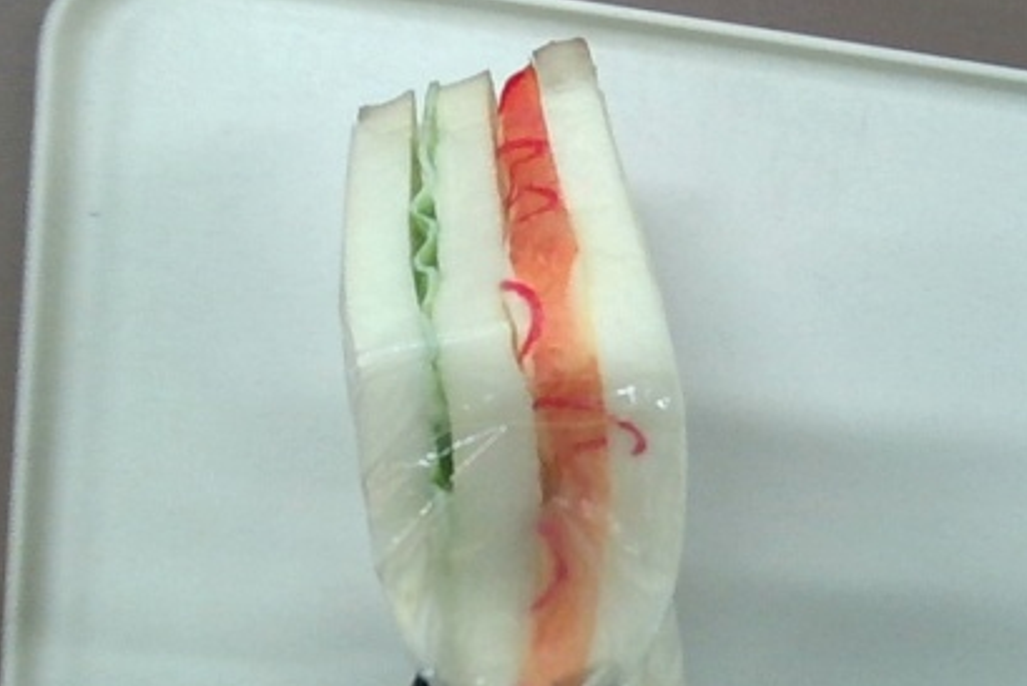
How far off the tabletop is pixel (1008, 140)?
Around 0.0 cm.

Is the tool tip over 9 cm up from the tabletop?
Yes.

